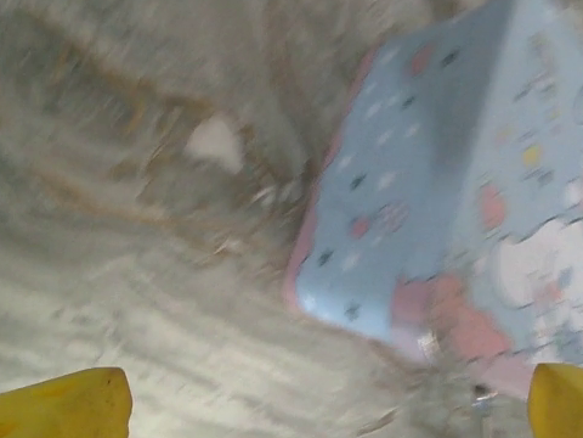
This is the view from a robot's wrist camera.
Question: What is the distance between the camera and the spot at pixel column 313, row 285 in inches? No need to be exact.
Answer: That's 7 inches.

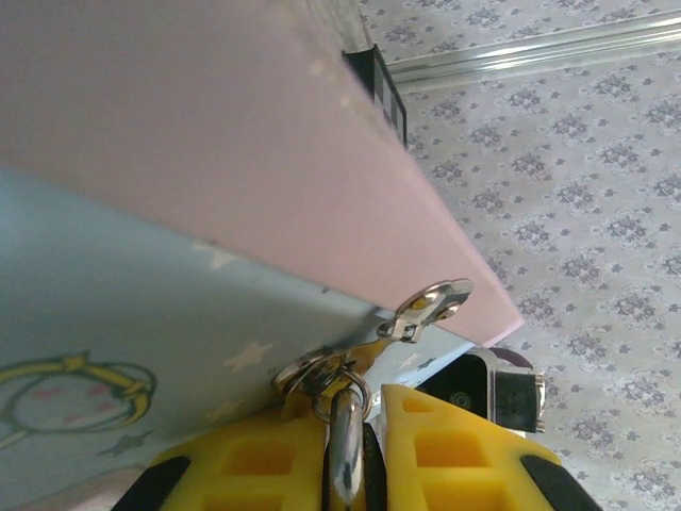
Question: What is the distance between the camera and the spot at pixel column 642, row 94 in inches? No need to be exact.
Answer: That's 25 inches.

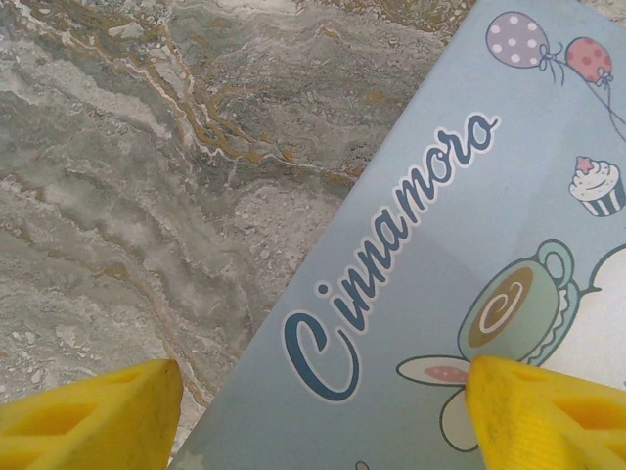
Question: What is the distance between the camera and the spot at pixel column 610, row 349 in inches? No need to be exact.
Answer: That's 4 inches.

